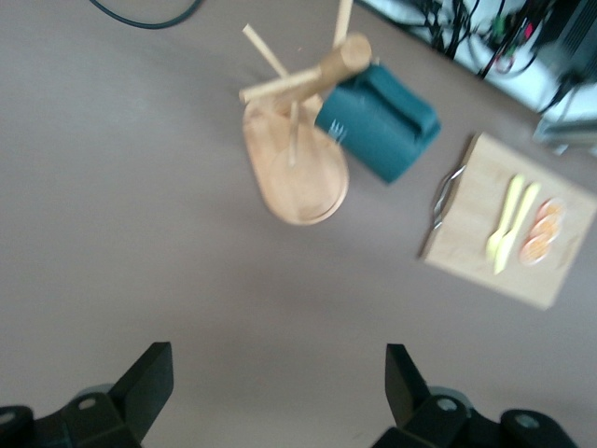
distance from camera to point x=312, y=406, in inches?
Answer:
25.4
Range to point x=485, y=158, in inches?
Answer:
24.8
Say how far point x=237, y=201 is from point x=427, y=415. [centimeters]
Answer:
47.6
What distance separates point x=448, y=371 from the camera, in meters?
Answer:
0.716
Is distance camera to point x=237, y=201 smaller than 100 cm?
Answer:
Yes.
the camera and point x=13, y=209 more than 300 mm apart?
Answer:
Yes.
